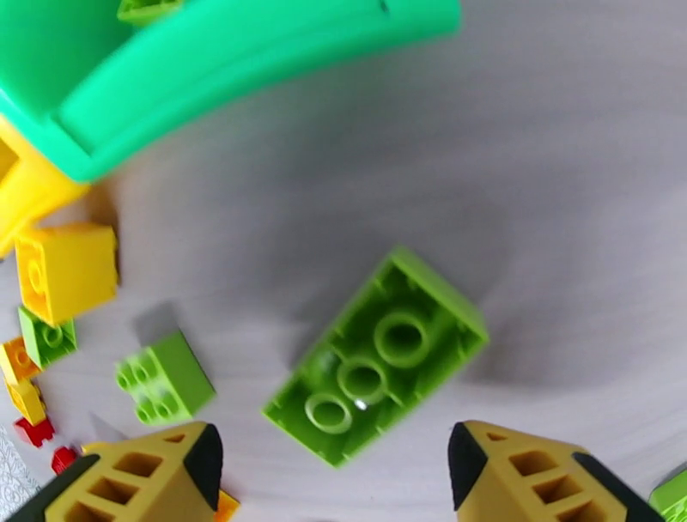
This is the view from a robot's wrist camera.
Tell me: the surface at [118, 308] or the surface at [557, 293], which is nearer the camera?
the surface at [557, 293]

Is the distance from the camera to the surface at [378, 458] smaller than the distance from the camera to the surface at [462, 453]? (Y/N)
N

What's the distance from my viewpoint to the surface at [577, 353]? No need to be exact.
~95 mm

How far from the camera would you say the lime brick @ [378, 370] is? No need to be exact.
~91 mm

How far does the surface at [557, 293] sit from the lime brick @ [378, 370]? No need to be exact.
~58 mm

How far does the camera sit from the surface at [604, 167]? No need to be exact.
~81 mm

Give me the depth of the surface at [264, 464]. No need to be exact.
~140 mm

